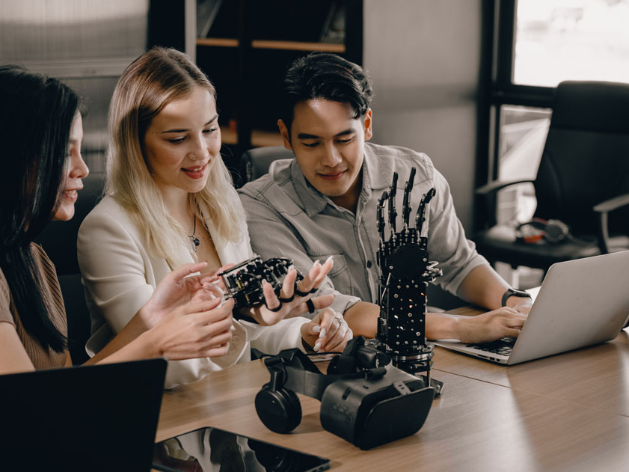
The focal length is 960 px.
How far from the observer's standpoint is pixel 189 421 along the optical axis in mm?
1523

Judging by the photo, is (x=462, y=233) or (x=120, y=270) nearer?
(x=120, y=270)

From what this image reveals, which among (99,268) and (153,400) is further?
(99,268)

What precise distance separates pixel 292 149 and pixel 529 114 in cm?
260

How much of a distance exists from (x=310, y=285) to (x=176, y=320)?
265 millimetres

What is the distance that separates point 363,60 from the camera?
4.09 meters

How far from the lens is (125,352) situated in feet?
5.07

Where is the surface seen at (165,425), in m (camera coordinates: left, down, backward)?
(0.24, 0.30, -1.51)

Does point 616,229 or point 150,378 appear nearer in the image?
point 150,378

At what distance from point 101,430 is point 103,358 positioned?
48cm

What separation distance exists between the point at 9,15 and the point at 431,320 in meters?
1.58

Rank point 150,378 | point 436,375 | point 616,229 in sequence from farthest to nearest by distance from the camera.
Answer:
1. point 616,229
2. point 436,375
3. point 150,378

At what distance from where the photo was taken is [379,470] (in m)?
1.35

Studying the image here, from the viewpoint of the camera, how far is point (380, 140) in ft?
13.8

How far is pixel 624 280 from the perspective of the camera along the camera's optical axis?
1.92m

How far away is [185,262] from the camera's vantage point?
200cm

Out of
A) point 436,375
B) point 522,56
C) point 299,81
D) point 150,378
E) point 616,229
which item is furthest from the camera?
point 522,56

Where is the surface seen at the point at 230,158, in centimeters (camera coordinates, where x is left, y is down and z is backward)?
(42, -38, -475)

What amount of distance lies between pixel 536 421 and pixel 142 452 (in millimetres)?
660

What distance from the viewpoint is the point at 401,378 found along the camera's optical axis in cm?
145

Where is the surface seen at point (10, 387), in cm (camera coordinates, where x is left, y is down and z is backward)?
(36, 18, -113)

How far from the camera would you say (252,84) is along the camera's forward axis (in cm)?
457

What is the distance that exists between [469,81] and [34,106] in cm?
340
